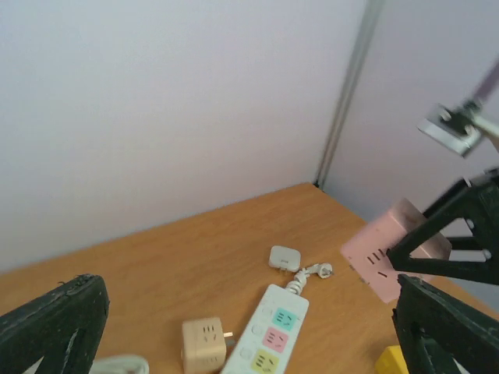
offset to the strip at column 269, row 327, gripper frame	right: 31 mm, down: 348 mm, forward: 269 mm
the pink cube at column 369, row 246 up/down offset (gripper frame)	down: 85 mm
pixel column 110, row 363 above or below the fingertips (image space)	below
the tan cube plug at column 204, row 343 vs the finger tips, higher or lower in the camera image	lower
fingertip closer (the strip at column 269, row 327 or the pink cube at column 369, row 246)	the pink cube
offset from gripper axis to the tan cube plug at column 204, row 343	left: 64 mm, down: 314 mm
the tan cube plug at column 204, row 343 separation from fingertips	385 mm
